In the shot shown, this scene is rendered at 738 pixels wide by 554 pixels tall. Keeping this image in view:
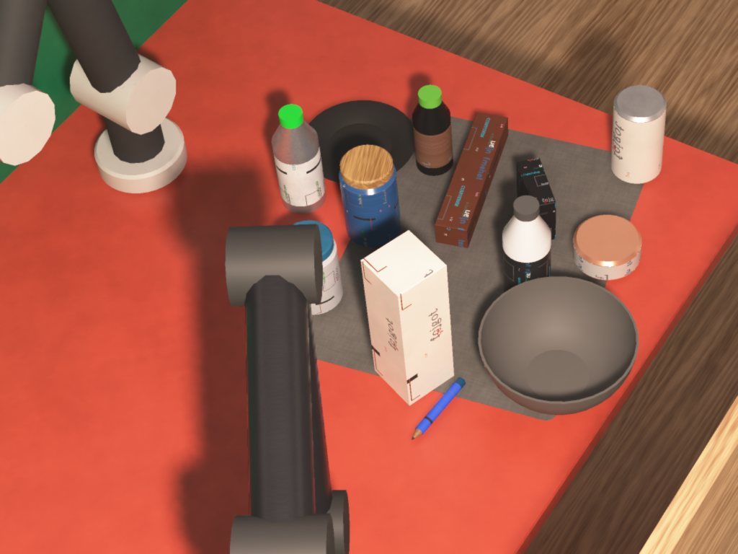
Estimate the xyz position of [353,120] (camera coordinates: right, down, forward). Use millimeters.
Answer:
(-21, -213, 2300)

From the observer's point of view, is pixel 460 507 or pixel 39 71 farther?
pixel 39 71

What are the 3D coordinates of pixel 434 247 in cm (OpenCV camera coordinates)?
(8.4, -3.8, 215.3)

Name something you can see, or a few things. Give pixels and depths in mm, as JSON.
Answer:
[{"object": "marker", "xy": [439, 407], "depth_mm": 1981}, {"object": "box", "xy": [471, 180], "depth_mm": 2173}]

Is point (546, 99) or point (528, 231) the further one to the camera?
point (546, 99)

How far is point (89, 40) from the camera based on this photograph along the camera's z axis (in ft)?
6.72

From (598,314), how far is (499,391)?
0.493 feet

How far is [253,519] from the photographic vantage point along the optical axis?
1.41 meters

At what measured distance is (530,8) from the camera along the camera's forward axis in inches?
133.94

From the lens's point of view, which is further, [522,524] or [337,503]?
[522,524]

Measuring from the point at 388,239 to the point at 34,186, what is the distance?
0.50m

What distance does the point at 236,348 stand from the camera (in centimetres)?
207.5

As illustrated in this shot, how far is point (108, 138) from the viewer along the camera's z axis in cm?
227.6

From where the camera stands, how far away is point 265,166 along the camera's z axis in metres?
2.27

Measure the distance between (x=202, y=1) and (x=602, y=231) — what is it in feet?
2.47

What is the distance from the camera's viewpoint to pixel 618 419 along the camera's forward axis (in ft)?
9.04

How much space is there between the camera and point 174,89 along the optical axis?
7.178 ft

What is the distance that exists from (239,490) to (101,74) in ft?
1.82
